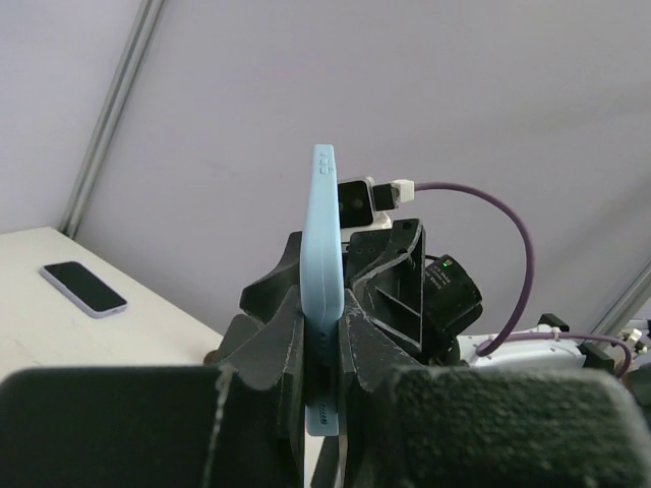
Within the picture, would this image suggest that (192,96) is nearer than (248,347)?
No

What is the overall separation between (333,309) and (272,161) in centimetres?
70.2

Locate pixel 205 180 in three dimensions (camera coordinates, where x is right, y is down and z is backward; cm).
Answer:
(-24.7, -14.2, -80.9)

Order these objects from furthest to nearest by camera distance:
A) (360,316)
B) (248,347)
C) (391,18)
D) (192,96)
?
1. (192,96)
2. (391,18)
3. (360,316)
4. (248,347)

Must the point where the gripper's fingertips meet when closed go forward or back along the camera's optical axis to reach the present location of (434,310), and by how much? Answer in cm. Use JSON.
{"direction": "forward", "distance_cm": 21.4}

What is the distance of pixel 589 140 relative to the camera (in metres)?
0.677

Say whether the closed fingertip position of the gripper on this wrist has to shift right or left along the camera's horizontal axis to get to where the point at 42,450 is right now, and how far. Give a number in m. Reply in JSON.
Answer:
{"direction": "left", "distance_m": 0.020}

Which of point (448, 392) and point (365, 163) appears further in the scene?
point (365, 163)

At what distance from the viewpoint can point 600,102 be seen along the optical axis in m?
0.662

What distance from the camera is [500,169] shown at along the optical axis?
71.0 centimetres

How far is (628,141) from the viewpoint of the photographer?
2.193 ft

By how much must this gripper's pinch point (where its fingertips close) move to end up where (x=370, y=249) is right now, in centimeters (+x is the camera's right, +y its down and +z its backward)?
(3.5, -1.8, -16.3)

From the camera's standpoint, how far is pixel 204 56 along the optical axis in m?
0.761

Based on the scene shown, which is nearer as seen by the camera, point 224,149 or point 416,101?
point 416,101

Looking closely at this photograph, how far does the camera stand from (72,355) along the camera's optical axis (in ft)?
1.882

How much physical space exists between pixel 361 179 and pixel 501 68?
49.0 centimetres

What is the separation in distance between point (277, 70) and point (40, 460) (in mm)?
799

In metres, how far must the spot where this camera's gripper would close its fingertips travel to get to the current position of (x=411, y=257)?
0.157

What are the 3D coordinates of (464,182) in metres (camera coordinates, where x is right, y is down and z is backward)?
(0.248, -0.124, -0.725)

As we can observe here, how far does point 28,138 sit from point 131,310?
34.1 centimetres

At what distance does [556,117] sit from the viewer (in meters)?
0.678

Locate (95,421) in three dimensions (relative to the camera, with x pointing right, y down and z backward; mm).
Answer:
(-19, 14, -32)

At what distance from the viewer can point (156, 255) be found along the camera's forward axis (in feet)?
2.814

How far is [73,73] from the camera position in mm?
686

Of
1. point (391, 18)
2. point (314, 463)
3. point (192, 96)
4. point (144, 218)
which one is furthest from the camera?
point (144, 218)

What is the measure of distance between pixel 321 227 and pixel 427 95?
2.189ft

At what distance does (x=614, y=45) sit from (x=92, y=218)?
1.043 m
